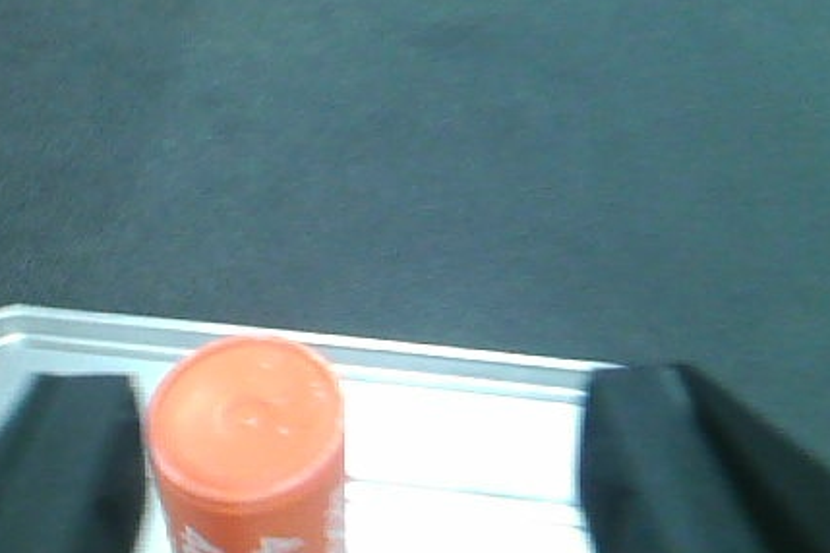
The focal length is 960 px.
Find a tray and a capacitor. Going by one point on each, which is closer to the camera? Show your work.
Tray: pixel (505, 455), depth ≈ 29.6 cm
Capacitor: pixel (250, 503), depth ≈ 19.9 cm
Comparison: 19.9 < 29.6
Answer: capacitor
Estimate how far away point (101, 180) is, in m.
0.395
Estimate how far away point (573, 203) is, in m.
0.385
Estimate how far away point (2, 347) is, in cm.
32.5
